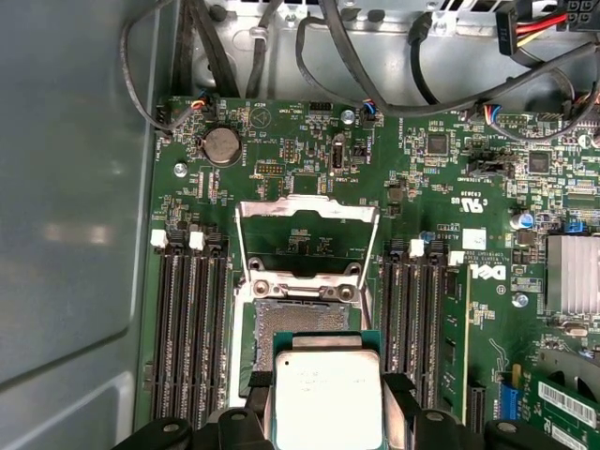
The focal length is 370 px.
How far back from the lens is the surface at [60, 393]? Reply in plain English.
The camera sees the surface at [60, 393] at a depth of 14.5 cm.
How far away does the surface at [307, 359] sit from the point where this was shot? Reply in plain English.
The estimated depth of the surface at [307, 359] from the camera is 14.4 cm.
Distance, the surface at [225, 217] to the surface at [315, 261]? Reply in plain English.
Straight-line distance, the surface at [225, 217] to the surface at [315, 261]: 5.7 cm.
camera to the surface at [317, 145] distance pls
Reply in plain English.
The camera is separated from the surface at [317, 145] by 21.3 cm.
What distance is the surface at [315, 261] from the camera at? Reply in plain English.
The surface at [315, 261] appears at a camera distance of 20.9 cm.
